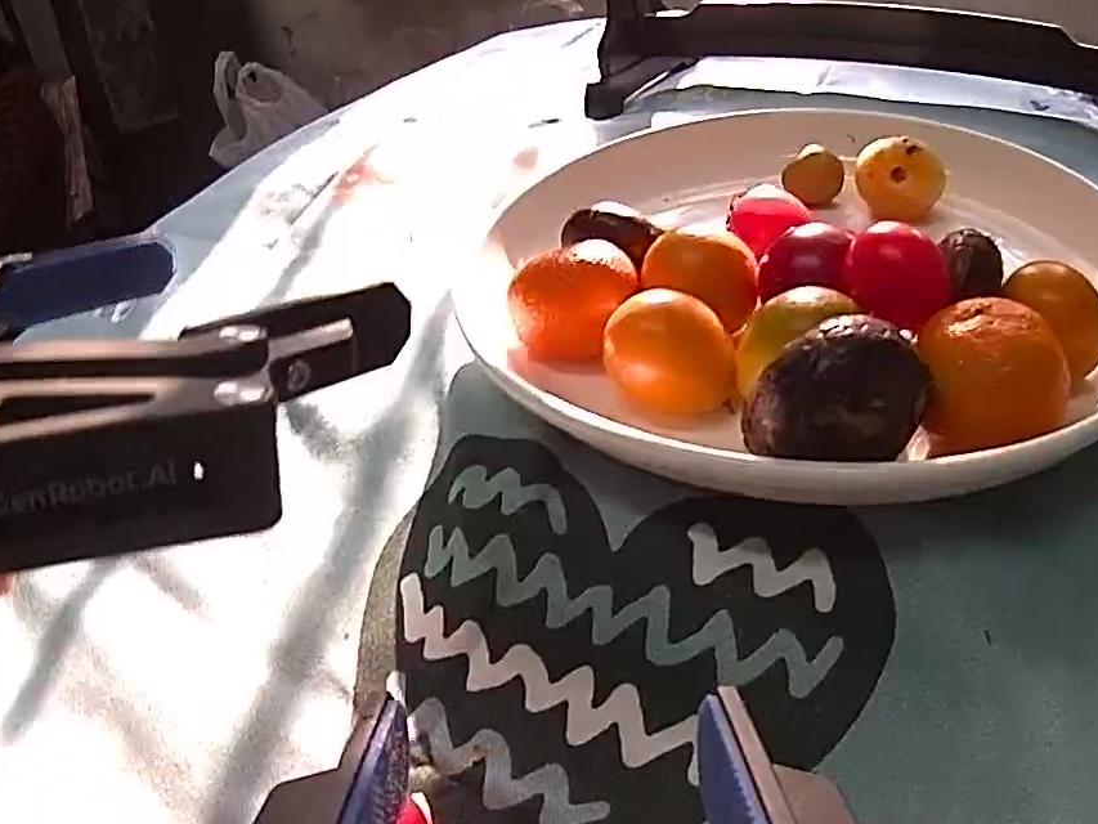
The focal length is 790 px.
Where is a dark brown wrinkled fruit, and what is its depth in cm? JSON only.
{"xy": [843, 393], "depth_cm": 16.7}
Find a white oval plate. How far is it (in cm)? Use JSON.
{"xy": [680, 173], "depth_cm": 33.9}
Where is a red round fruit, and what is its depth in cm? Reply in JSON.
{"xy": [893, 272], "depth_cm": 19.7}
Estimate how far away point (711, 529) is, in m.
0.206
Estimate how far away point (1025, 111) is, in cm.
39.0
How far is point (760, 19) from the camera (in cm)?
43.5
